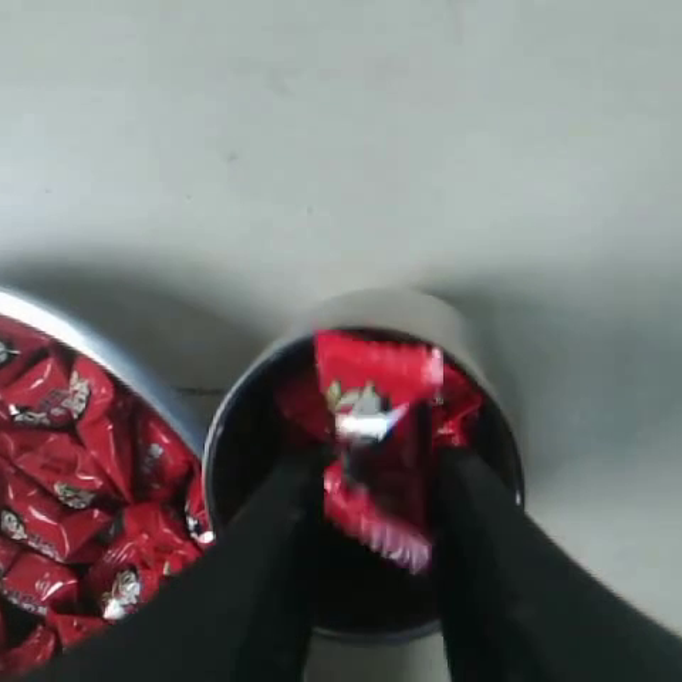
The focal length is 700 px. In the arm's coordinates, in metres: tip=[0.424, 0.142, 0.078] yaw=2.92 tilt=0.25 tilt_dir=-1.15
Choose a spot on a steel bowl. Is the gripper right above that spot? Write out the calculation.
Steel bowl: at (372, 603)
Where the gripper would land: (381, 497)
Gap right in the picture ≈ -0.005 m
Gap up in the picture ≈ -0.037 m
Picture right, in the arm's axes = (cos(yaw), sin(yaw)) = (cos(2.92), sin(2.92)) = (-0.976, 0.220)
Picture up, in the arm's axes = (-sin(yaw), cos(yaw)) = (-0.220, -0.976)
Move = gap right × picture right + gap up × picture up = -0.005 × (-0.976, 0.220) + (-0.037) × (-0.220, -0.976) = (0.013, 0.035) m
Target = tip + move = (0.424, 0.142) + (0.013, 0.035) = (0.437, 0.177) m
Length of the move = √(0.013² + 0.035²) = 0.037 m
Lined up (within 0.02 m)? 0.037 ≥ 0.02, so no
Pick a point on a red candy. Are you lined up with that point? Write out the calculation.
Red candy: at (37, 583)
Where the gripper would land: (381, 497)
Gap right in the picture ≈ -0.117 m
Gap up in the picture ≈ -0.071 m
Picture right, in the arm's axes = (cos(yaw), sin(yaw)) = (cos(2.92), sin(2.92)) = (-0.976, 0.220)
Picture up, in the arm's axes = (-sin(yaw), cos(yaw)) = (-0.220, -0.976)
Move = gap right × picture right + gap up × picture up = -0.117 × (-0.976, 0.220) + (-0.071) × (-0.220, -0.976) = (0.130, 0.044) m
Target = tip + move = (0.424, 0.142) + (0.130, 0.044) = (0.554, 0.186) m
Length of the move = √(0.130² + 0.044²) = 0.137 m
Lined up (within 0.02 m)? 0.137 ≥ 0.02, so no
